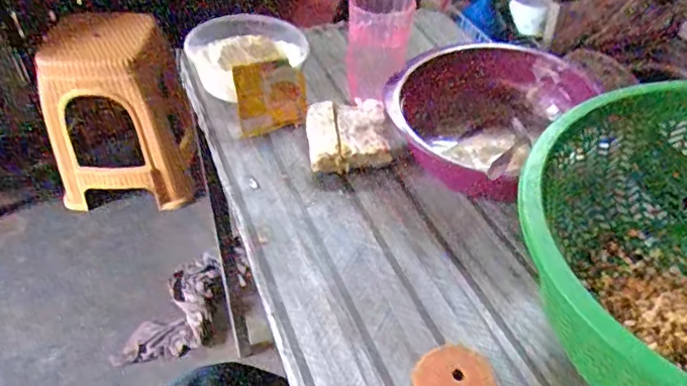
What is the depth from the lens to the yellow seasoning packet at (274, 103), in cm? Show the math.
Edge pixels: (265, 61), (275, 130)
Real size parallel to the image plane ≈ 7.9 cm
Size in pixels = √((275 − 265)² + (130 − 61)²) = 70 px
Focal length ≈ 560 px
Distance from the camera = focal length × real size ÷ size in pixels = 560 × 7.9 ÷ 70 = 63.2 cm
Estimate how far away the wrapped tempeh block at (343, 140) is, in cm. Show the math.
Edge pixels: (306, 137), (391, 137)
Real size parallel to the image plane ≈ 9.3 cm
Size in pixels = 391 − 306 = 85 px
Distance from the camera = focal length × real size ÷ size in pixels = 560 × 9.3 ÷ 85 = 61.3 cm
